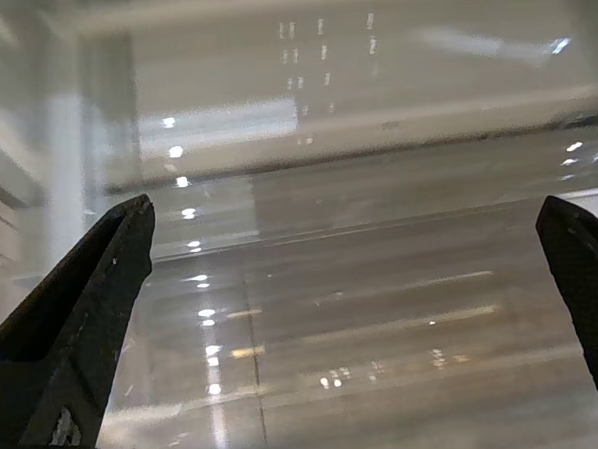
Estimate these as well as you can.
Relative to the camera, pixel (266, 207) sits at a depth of 15.9 in.
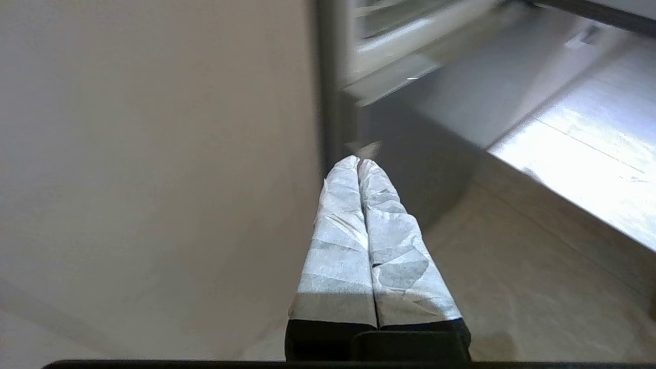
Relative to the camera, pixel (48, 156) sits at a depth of 14.9 in.
